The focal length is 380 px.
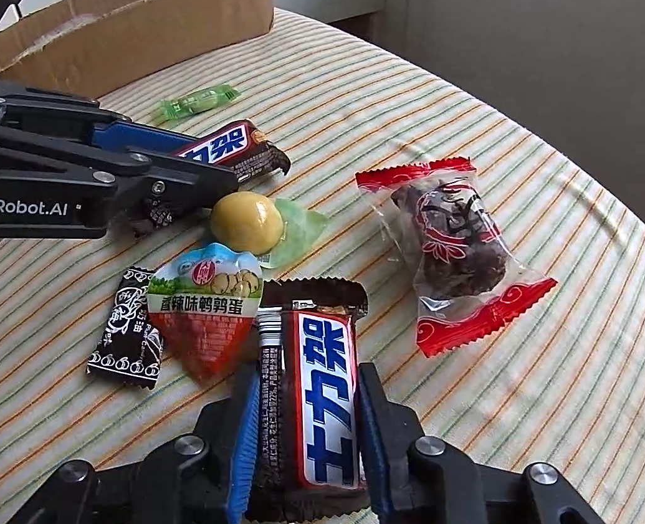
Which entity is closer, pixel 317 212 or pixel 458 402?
pixel 458 402

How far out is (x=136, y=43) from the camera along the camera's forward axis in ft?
0.704

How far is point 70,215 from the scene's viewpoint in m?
0.089

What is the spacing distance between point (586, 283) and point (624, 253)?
42mm

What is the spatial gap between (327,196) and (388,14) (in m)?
0.661

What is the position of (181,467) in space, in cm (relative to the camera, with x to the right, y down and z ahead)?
(-2.9, 4.2, 6.7)

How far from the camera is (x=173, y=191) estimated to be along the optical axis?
0.443 feet

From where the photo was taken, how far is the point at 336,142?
19.5 cm

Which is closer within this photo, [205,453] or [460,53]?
[205,453]

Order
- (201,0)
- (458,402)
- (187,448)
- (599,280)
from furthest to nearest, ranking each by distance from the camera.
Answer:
(201,0) > (599,280) > (458,402) > (187,448)

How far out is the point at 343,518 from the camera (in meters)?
0.100

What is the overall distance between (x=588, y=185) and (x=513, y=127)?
0.060 metres

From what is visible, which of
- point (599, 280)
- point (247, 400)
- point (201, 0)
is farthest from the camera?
point (201, 0)

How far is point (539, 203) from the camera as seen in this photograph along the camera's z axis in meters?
0.175

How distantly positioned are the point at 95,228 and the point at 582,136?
64.3 centimetres

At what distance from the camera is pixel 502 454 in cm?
11.1

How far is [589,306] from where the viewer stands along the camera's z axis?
0.142 metres

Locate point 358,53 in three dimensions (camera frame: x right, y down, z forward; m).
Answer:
(0.028, -0.156, 0.256)

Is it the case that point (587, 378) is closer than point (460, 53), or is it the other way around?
point (587, 378)

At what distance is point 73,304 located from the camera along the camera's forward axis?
0.449 ft

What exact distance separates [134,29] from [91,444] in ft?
0.820

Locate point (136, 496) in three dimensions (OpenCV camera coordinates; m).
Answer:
(-0.035, 0.044, 0.057)

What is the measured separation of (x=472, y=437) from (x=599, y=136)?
1.869 ft
